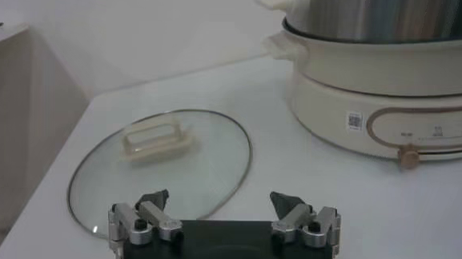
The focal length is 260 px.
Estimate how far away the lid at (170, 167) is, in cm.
38.7
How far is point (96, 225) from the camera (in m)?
0.326
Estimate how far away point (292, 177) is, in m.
0.332
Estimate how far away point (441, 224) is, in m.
0.249
